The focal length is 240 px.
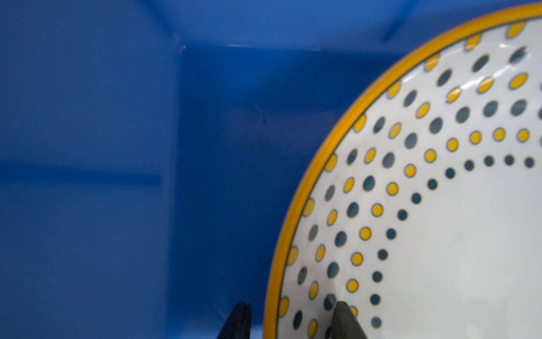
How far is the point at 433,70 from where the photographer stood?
79 mm

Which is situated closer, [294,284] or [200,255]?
[294,284]

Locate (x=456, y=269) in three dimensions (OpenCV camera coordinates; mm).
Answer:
(80, 40, 95)

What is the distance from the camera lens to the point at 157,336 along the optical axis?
102 millimetres

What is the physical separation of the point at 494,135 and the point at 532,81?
21 millimetres

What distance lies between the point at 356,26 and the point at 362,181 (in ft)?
0.185

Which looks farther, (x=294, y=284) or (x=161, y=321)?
(x=161, y=321)

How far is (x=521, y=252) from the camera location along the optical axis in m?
0.093

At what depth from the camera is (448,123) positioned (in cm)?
9.2

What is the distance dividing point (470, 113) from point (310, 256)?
8.4 centimetres

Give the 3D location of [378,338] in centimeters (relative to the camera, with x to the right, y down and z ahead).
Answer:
(4.5, 6.7, 9.4)

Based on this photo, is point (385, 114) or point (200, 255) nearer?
point (385, 114)

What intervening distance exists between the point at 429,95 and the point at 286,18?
60mm

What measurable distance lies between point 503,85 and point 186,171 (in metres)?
0.134

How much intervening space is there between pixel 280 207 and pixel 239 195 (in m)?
0.020

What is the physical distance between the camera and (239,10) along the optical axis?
9.0cm

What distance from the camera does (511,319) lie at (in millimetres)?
92

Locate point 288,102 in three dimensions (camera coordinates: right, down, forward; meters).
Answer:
(0.008, -0.028, 0.110)

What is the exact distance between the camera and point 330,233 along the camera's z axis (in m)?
0.093

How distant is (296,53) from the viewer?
0.361 ft

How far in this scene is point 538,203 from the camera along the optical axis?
0.093 metres
